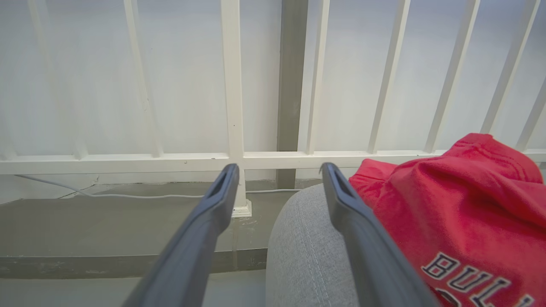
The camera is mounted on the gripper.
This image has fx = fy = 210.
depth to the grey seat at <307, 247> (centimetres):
21
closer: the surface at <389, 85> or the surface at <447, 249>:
surface at <447, 249>
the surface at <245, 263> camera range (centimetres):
51
